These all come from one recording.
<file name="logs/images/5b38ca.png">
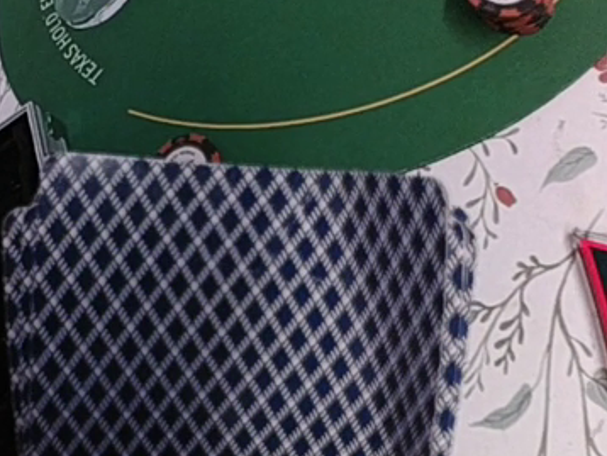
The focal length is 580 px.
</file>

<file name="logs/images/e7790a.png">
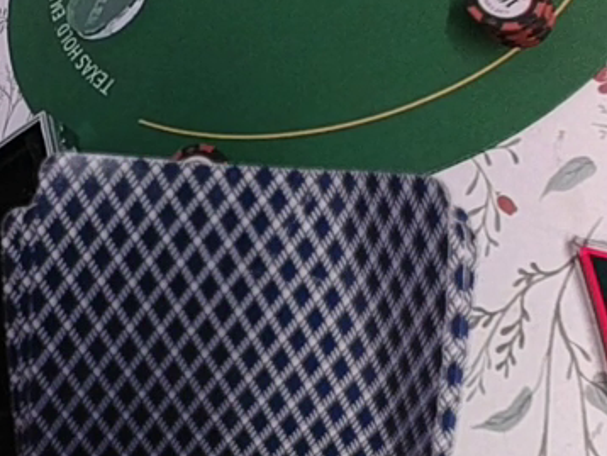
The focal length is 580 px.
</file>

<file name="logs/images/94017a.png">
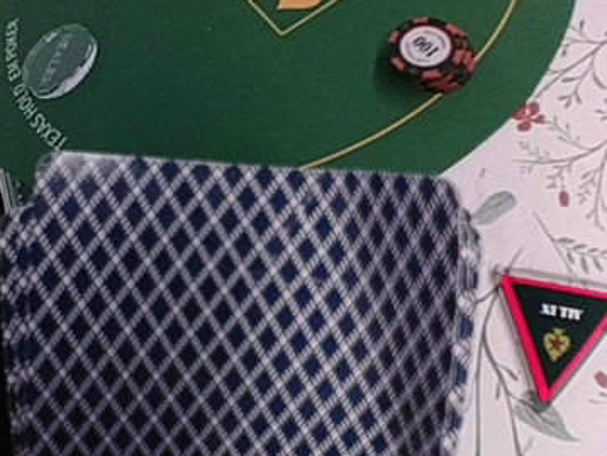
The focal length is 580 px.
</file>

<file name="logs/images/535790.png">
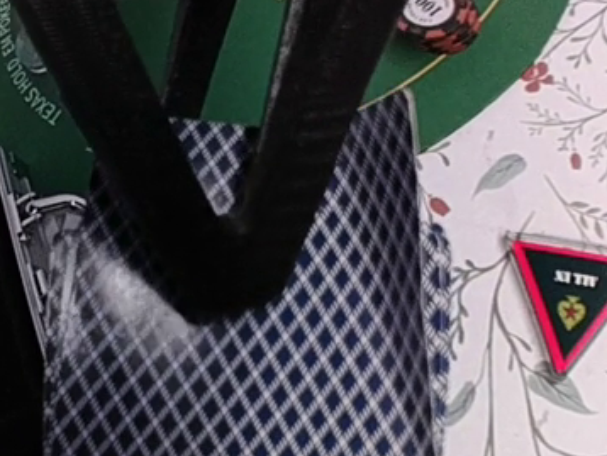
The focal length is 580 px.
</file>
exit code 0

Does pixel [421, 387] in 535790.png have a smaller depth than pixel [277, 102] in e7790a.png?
yes

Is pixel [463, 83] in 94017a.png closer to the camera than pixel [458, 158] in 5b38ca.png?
no

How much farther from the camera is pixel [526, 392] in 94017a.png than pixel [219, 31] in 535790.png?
9.4 cm

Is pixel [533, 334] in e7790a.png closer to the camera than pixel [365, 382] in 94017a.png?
no

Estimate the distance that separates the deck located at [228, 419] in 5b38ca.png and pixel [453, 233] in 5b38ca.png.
3.6 cm

